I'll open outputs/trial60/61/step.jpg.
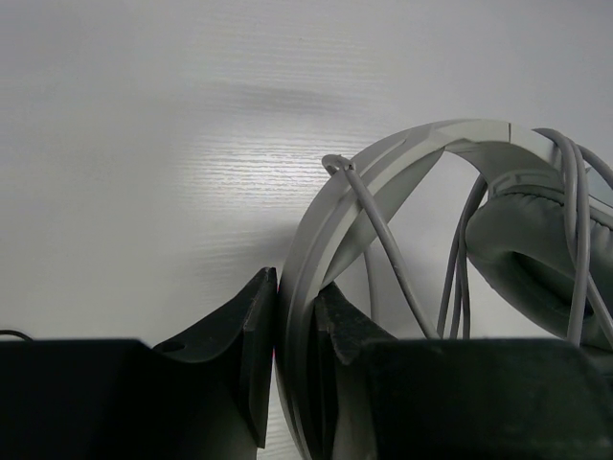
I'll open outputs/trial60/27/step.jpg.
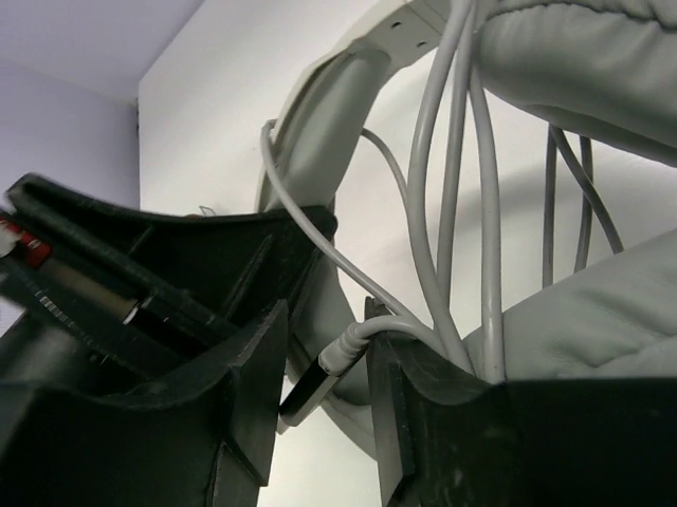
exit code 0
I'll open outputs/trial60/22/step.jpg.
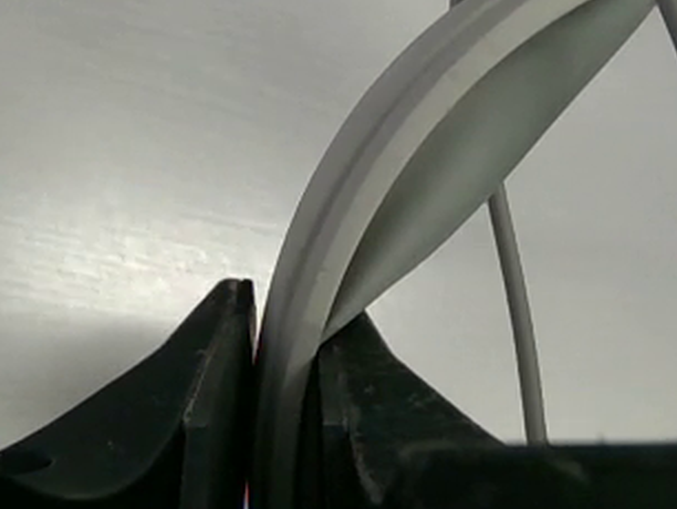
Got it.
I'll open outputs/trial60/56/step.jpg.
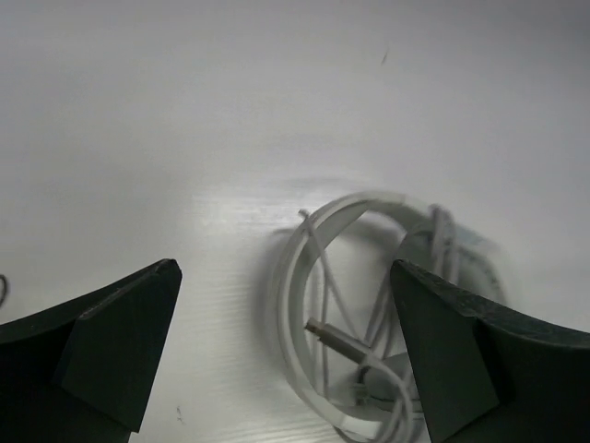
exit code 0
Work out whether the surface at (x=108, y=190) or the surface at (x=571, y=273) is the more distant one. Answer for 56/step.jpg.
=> the surface at (x=571, y=273)
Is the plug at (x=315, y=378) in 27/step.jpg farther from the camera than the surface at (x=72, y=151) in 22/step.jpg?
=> no
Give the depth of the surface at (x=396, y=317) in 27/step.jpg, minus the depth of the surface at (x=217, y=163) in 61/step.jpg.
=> -0.141 m
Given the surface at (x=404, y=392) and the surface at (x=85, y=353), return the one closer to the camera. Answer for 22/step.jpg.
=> the surface at (x=404, y=392)
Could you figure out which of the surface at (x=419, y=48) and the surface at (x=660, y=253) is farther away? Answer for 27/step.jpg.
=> the surface at (x=419, y=48)
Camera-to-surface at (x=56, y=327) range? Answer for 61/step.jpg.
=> 0.219 m
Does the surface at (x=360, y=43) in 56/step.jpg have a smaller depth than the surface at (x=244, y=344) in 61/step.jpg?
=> no
